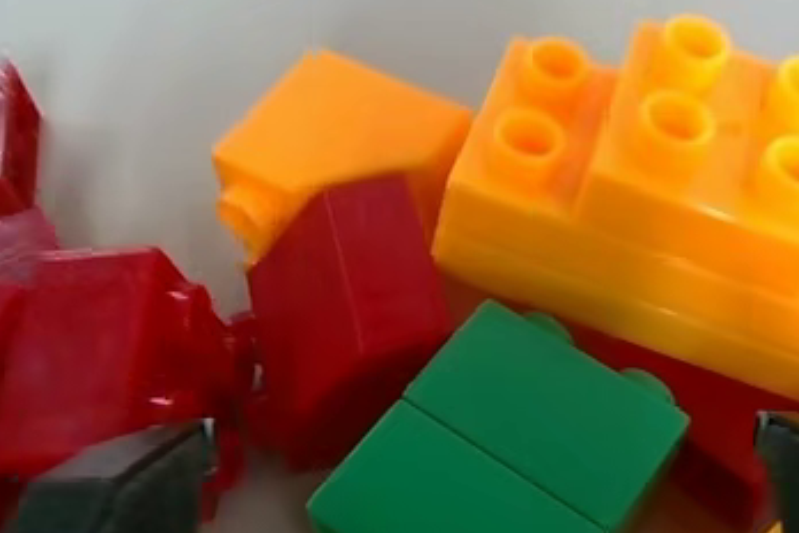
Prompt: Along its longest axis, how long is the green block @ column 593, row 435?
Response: It measures roughly 3.0 centimetres.

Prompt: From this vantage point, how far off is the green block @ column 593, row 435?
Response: Looks like 10.7 centimetres.

